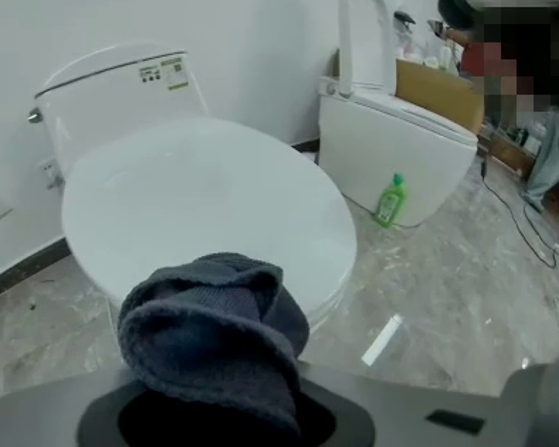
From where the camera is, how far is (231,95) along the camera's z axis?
33.76 inches

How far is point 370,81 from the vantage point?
2.932 ft

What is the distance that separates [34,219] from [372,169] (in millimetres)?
1364

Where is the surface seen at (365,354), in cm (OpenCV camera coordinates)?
(26.4, 35.9, 54.6)

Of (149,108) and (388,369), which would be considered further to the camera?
(388,369)

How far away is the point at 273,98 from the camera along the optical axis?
1022 millimetres

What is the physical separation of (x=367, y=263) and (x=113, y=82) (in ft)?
3.029

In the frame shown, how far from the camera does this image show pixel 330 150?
1.046 meters

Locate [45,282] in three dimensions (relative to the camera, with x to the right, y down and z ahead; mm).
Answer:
(-909, 210, 498)

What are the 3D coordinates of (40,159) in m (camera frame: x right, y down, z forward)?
(-0.755, -0.255, 0.417)

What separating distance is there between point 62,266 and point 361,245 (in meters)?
1.229

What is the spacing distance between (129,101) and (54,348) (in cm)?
77.2

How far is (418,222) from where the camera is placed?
3.081 ft

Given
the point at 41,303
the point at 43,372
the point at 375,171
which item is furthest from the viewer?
the point at 375,171

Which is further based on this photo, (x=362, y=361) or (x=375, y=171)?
(x=375, y=171)

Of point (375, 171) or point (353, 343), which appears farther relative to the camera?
point (375, 171)

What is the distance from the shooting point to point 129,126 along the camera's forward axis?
38.9 centimetres

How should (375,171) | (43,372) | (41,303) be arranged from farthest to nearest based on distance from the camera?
(375,171) → (41,303) → (43,372)

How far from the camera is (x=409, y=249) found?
87.1 cm

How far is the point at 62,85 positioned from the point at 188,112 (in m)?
0.295

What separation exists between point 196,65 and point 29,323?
1.163 metres

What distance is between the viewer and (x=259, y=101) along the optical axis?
0.975 meters

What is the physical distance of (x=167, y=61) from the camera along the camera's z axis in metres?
0.394
